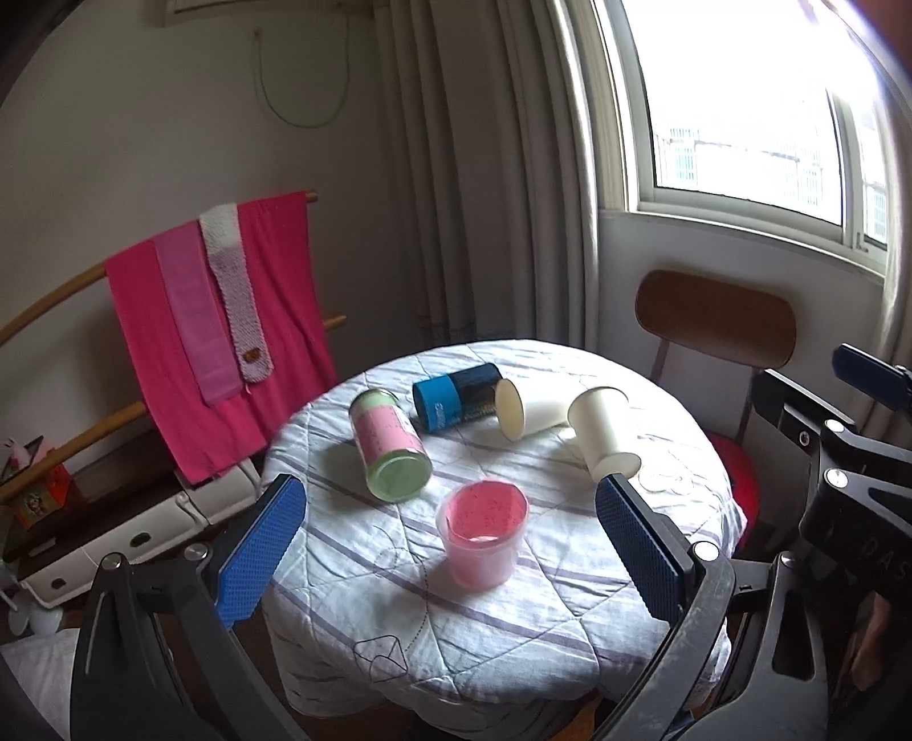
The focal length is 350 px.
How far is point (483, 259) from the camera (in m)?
1.175
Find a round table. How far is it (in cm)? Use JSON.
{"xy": [570, 599], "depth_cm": 21.5}
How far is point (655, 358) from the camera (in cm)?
86.8
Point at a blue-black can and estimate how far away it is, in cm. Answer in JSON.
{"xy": [459, 397], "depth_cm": 41.5}
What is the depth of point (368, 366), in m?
1.591
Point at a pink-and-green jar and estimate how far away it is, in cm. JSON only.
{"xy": [394, 454], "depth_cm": 31.4}
